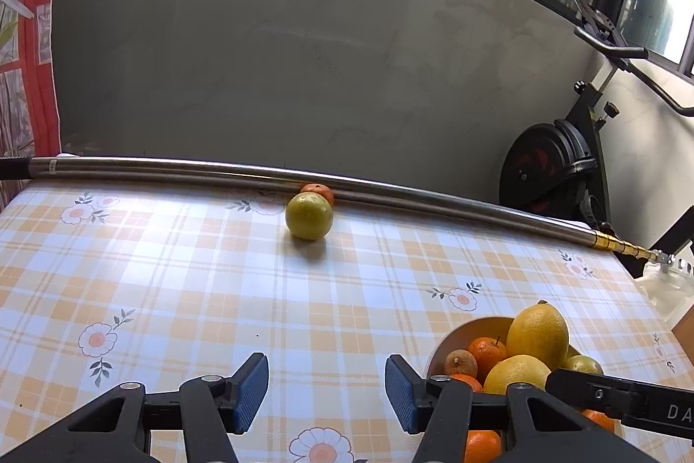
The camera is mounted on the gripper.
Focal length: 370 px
**Question:** Looking at a see-through print of this image from behind, is the yellow-green fruit at column 308, row 213 to the left or right of the orange at column 489, row 351?
**Answer:** right

**Question:** Where, right or left, would the orange at column 489, row 351 be in a top-bottom flipped copy of the picture?
**Answer:** right

**Question:** With y measured downward from the top of the image, whose center has the lower y number, the orange at column 489, row 351 or the yellow-green fruit at column 308, row 213?
**Answer:** the yellow-green fruit

**Question:** Cropping slivers off the image's lower edge, which object is lost sooner, the orange at column 489, row 351 or the yellow-green fruit at column 308, row 213?
**Answer:** the orange

